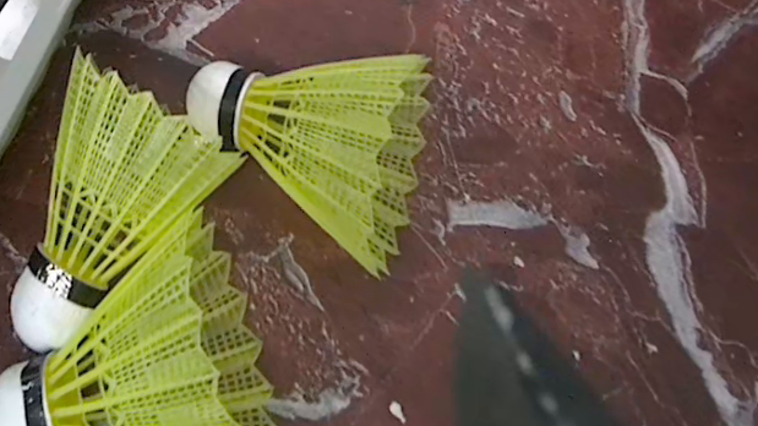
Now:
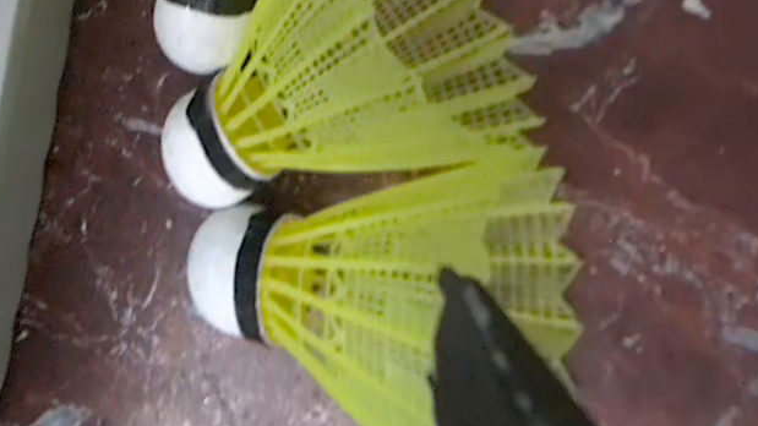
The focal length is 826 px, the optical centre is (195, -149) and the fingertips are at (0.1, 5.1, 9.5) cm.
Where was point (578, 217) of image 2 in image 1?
out of view
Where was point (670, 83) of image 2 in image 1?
out of view
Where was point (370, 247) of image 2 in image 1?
out of view
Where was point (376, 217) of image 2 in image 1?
out of view
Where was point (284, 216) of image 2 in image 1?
out of view
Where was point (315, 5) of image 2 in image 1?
[159, 303]
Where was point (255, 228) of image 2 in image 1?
out of view
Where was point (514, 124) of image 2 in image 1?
out of view
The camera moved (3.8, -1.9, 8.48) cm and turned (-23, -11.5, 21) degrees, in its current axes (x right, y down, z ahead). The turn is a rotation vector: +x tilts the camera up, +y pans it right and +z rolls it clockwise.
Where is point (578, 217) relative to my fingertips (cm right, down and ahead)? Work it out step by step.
Same point in image 1: out of view, so can't triangulate
Depth: about 18.1 cm
Right of the camera: about 8.4 cm
Down from the camera: about 7.5 cm
From the fingertips = (right, down, depth) - fingertips = (8.4, 7.5, 18.1) - (0.1, 5.1, 9.5) = (8.3, 2.4, 8.6) cm
Is that point where the fingertips would close? no
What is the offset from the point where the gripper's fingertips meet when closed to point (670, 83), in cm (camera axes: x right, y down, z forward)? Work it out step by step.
Same point in image 1: out of view, so can't triangulate
Depth: about 18.0 cm
Right of the camera: about 10.4 cm
Down from the camera: about 4.7 cm
From the fingertips = (right, down, depth) - fingertips = (10.4, 4.7, 18.0) - (0.1, 5.1, 9.5) = (10.3, -0.4, 8.5) cm
Is that point where the fingertips would close? no
